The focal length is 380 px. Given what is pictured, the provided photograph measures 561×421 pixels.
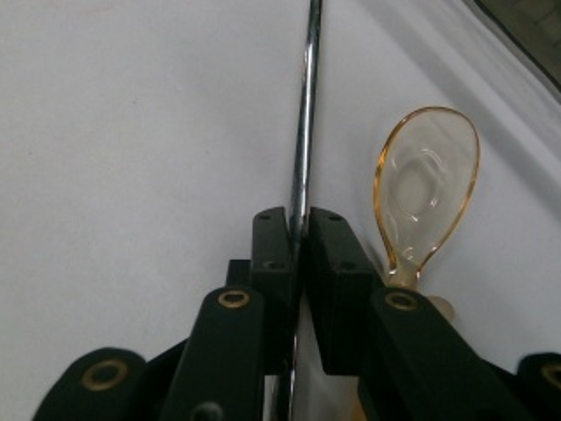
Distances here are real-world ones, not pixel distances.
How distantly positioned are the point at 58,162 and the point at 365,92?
0.324 feet

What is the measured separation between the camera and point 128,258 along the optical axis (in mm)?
106

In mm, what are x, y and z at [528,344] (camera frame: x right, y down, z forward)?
(69, 38, 110)

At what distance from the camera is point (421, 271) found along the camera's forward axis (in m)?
0.113

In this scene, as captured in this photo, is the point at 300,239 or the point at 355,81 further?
the point at 355,81

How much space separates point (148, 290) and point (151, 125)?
0.051 meters

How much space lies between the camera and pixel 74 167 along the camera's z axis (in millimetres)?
112

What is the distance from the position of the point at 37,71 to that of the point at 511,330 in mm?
164

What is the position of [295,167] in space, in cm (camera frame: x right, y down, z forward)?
(0.4, -1.3, 11.7)

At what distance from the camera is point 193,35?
126 mm

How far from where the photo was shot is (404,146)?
12.1 cm

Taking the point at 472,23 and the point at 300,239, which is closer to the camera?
the point at 300,239

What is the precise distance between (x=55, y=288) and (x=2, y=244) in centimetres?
2.1

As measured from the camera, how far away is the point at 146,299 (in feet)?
0.340

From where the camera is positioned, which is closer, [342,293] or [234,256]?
[342,293]

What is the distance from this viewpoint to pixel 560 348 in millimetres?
111

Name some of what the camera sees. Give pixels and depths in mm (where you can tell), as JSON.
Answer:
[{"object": "rod", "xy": [304, 148], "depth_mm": 118}, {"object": "clear amber plastic spoon", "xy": [423, 190]}]

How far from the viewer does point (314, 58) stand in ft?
0.415
